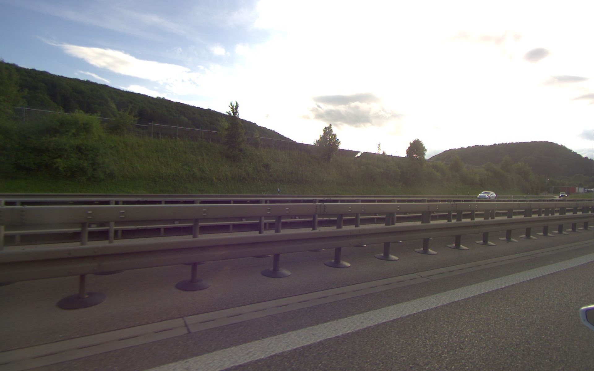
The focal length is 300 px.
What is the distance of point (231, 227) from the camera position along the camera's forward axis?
20.2 feet

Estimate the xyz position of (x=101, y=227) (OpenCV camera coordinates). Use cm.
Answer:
(-319, 62, 492)

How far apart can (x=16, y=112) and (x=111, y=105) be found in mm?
7819

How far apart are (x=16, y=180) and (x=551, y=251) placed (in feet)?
47.4

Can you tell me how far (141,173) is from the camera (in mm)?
26207

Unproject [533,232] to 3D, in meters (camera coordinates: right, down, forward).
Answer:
(7.82, 1.44, 10.18)

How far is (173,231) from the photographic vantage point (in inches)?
218

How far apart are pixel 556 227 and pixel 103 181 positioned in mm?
28033

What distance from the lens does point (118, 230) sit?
5.18 meters

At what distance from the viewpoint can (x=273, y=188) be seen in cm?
3250

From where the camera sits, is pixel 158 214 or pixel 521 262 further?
pixel 521 262

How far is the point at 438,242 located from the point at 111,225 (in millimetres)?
7370

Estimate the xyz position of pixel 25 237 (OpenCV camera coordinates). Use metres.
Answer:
(-4.09, 0.71, 4.56)

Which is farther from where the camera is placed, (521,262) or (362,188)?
(362,188)

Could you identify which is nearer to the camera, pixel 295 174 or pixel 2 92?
pixel 2 92

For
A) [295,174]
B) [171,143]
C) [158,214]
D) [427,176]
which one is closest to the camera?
[158,214]

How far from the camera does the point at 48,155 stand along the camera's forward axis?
22.2m

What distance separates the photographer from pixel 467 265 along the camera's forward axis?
5958 mm

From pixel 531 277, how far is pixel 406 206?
7.95ft

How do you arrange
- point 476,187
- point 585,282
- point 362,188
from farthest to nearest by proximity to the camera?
point 476,187 → point 362,188 → point 585,282

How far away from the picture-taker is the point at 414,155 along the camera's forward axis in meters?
54.1

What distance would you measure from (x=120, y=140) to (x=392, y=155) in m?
43.3

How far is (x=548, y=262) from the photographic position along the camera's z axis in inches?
250
